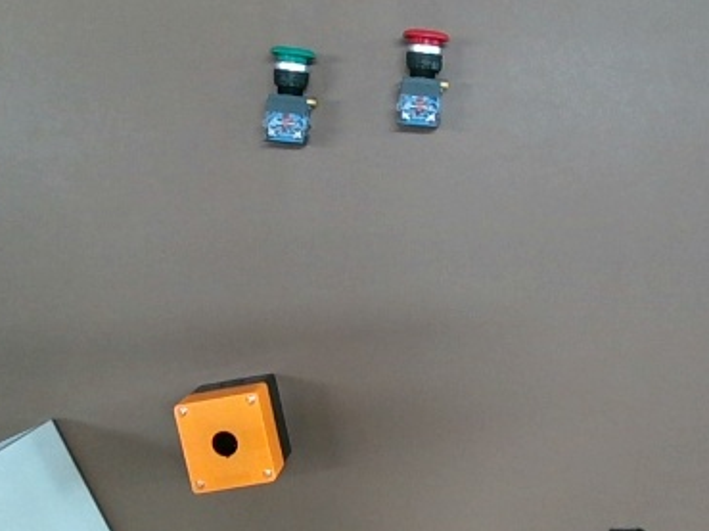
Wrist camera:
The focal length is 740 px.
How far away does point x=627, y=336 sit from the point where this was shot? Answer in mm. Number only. 632
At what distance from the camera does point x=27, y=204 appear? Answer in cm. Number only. 69.3
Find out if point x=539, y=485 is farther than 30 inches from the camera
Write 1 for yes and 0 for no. 0
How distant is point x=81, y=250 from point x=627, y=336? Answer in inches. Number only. 19.4
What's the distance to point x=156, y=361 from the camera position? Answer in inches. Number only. 27.3
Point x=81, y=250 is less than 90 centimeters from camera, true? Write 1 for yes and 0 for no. 1
